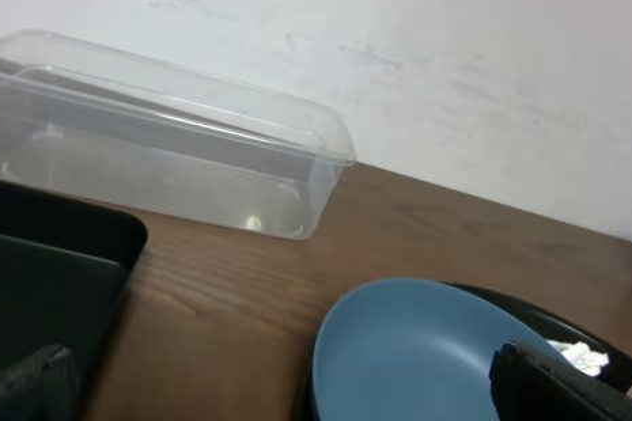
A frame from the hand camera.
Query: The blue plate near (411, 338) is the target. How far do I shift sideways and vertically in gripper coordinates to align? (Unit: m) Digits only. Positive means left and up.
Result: (-0.093, -0.159)
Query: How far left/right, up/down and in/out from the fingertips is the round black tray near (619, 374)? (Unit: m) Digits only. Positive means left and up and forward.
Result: (-0.281, -0.214, +0.200)
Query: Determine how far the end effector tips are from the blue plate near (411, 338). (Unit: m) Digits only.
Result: 0.259
